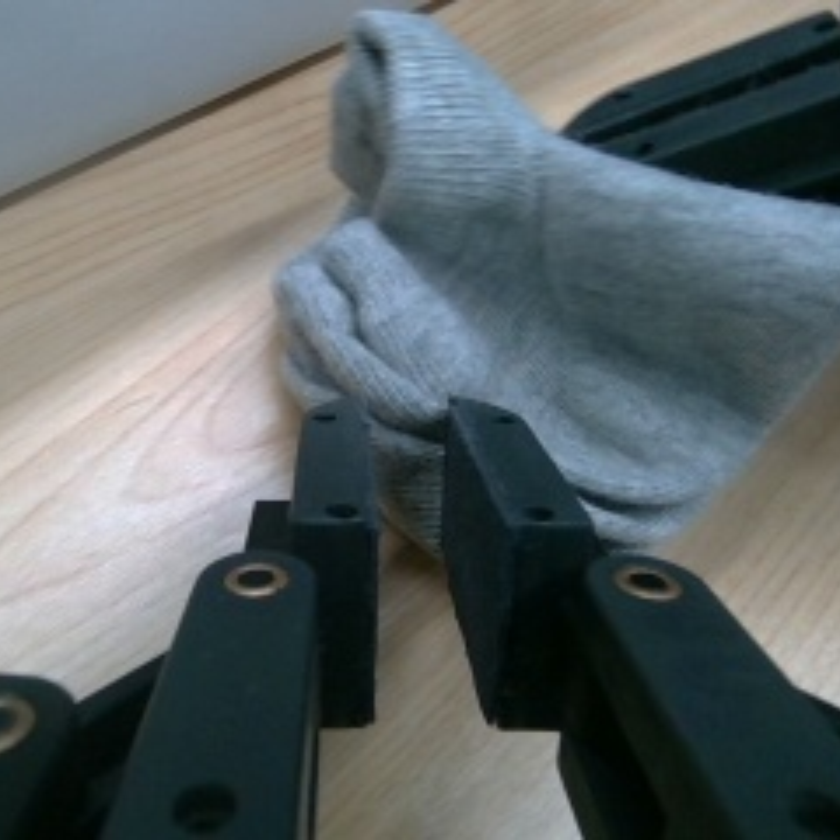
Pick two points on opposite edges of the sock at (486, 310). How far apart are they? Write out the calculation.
Real span: about 6.3 cm
Edges: (323, 238), (765, 433)
Span in pixels = sqrt((765 - 323)^2 + (433 - 238)^2) = 483 px
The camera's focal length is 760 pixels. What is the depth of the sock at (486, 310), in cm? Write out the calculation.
Distance = focal length * real span / span in pixels = 760 * 6.3 / 483 = 9.9 cm
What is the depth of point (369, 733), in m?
0.10
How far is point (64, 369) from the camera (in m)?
0.13
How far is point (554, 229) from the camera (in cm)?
10.4
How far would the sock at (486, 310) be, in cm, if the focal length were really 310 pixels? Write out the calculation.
Distance = focal length * real span / span in pixels = 310 * 6.3 / 483 = 4.0 cm
